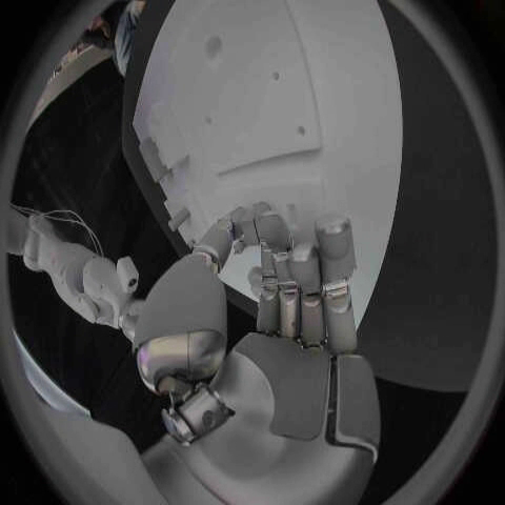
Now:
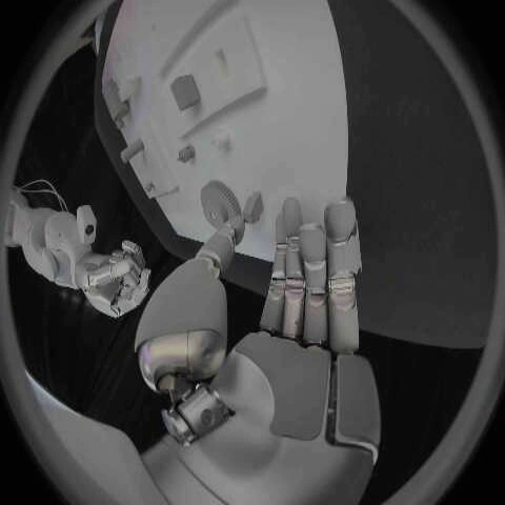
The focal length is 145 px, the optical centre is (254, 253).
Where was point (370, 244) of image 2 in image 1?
[378, 331]
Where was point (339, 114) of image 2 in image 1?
[373, 272]
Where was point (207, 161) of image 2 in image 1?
[259, 256]
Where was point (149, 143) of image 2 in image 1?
[196, 215]
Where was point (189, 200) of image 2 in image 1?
[232, 266]
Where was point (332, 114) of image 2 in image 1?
[369, 271]
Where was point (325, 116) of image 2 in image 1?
[363, 271]
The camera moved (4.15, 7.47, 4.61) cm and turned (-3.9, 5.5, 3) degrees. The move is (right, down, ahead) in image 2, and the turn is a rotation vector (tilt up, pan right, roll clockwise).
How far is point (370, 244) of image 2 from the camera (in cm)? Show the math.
In image 1: (378, 331)
Lens distortion: too large to triangulate
Estimated depth ≈ 12.0 cm
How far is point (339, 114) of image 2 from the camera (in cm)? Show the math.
In image 1: (373, 272)
Lens distortion: too large to triangulate
Estimated depth ≈ 6.8 cm
